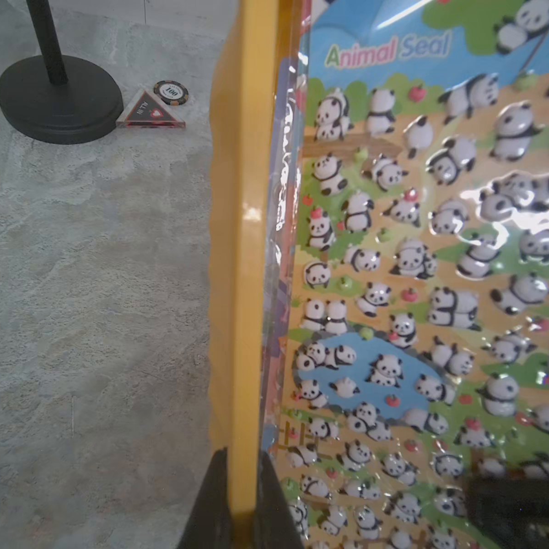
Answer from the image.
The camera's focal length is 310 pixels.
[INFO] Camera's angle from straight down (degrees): 34
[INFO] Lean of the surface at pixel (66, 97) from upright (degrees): 86
